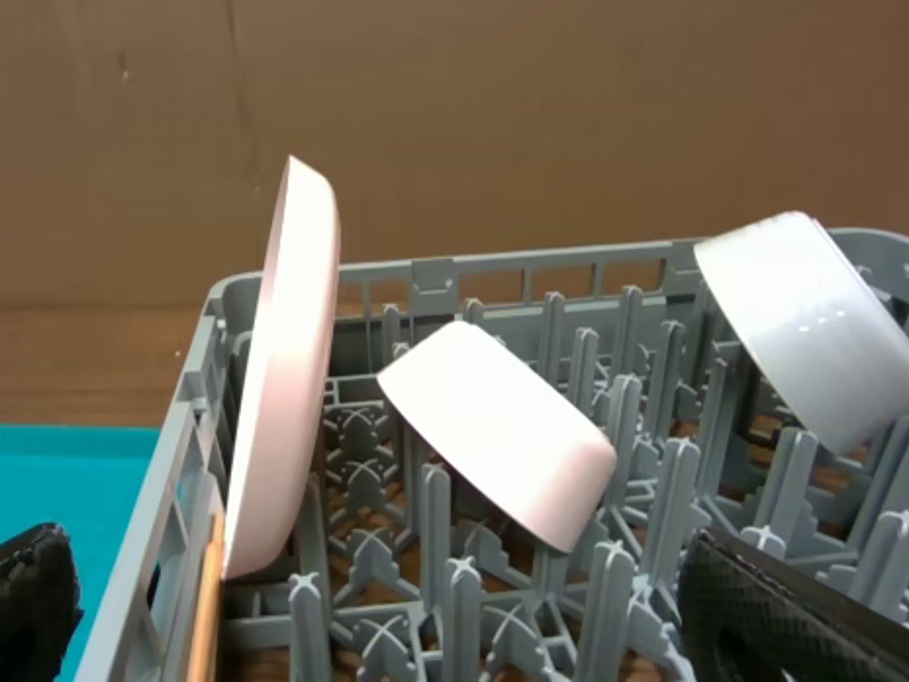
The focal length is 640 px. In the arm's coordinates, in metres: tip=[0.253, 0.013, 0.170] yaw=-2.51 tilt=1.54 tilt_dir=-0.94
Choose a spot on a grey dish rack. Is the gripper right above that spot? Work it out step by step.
Grey dish rack: pixel (412, 592)
Where the gripper would land: below the picture
Error right in the picture ≈ 0.010 m
Error up in the picture ≈ 0.143 m
Picture right, in the arm's axes = (cos(yaw), sin(yaw)) = (cos(-2.51), sin(-2.51)) = (-0.807, -0.590)
Picture up, in the arm's axes = (-sin(yaw), cos(yaw)) = (0.590, -0.807)
Move = error right · picture right + error up · picture up = 0.010 · (-0.807, -0.590) + 0.143 · (0.590, -0.807) = (0.076, -0.121) m
Target = tip + move = (0.253, 0.013) + (0.076, -0.121) = (0.329, -0.108) m
Distance to move = √(0.076² + (-0.121)²) = 0.143 m
Lined up (within 0.02 m)? 0.143 ≥ 0.02, so no
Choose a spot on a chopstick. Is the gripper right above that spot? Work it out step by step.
Chopstick: pixel (208, 653)
Where the gripper would land: below the picture
Error right in the picture ≈ -0.069 m
Error up in the picture ≈ 0.087 m
Picture right, in the arm's axes = (cos(yaw), sin(yaw)) = (cos(-2.51), sin(-2.51)) = (-0.807, -0.590)
Picture up, in the arm's axes = (-sin(yaw), cos(yaw)) = (0.590, -0.807)
Move = error right · picture right + error up · picture up = -0.069 · (-0.807, -0.590) + 0.087 · (0.590, -0.807) = (0.107, -0.029) m
Target = tip + move = (0.253, 0.013) + (0.107, -0.029) = (0.360, -0.016) m
Distance to move = √(0.107² + (-0.029)²) = 0.111 m
Lined up (within 0.02 m)? 0.111 ≥ 0.02, so no
